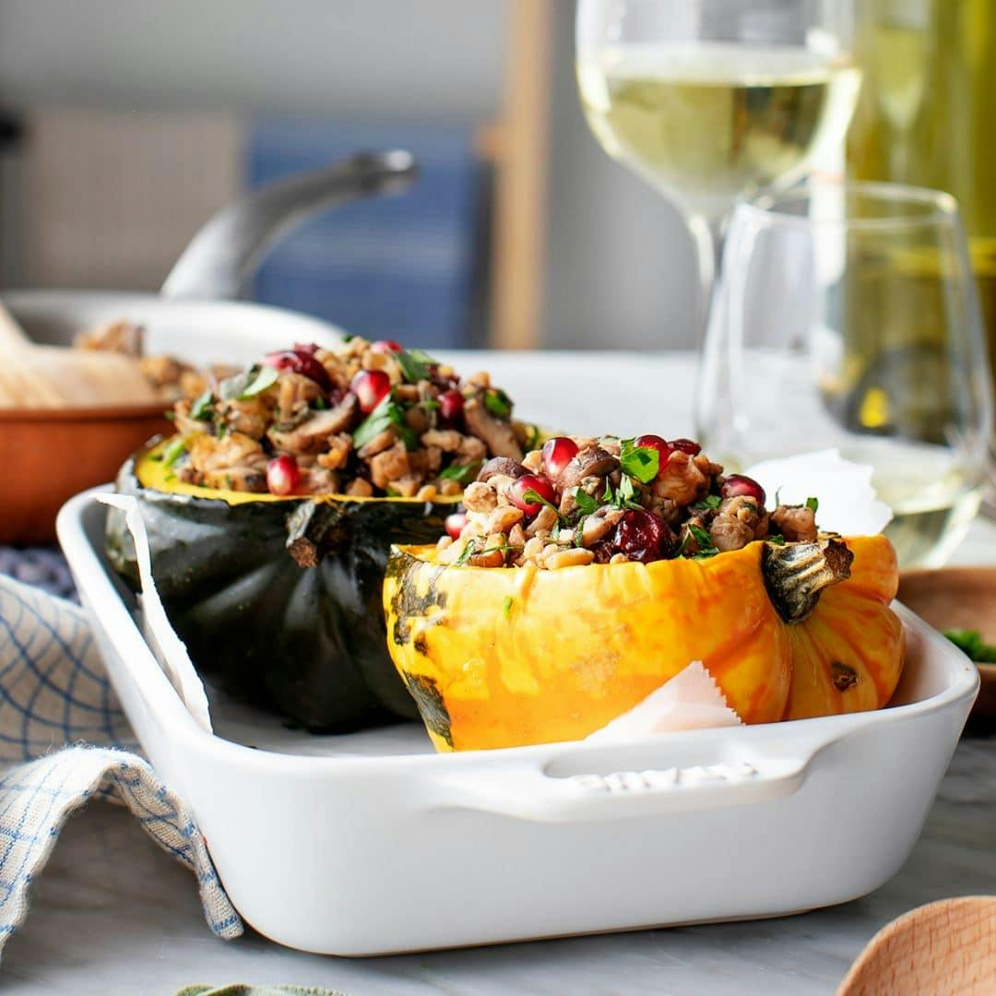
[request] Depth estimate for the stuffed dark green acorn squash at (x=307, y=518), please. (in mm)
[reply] approximately 689 mm
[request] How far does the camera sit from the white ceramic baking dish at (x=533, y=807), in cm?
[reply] approximately 55.2 cm
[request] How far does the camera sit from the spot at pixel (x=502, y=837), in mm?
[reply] approximately 571 mm
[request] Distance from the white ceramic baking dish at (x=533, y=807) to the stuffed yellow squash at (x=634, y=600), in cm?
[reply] approximately 6.7 cm
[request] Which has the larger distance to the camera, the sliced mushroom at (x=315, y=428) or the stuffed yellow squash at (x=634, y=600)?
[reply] the sliced mushroom
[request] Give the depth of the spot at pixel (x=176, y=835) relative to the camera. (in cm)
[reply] approximately 62.2 cm
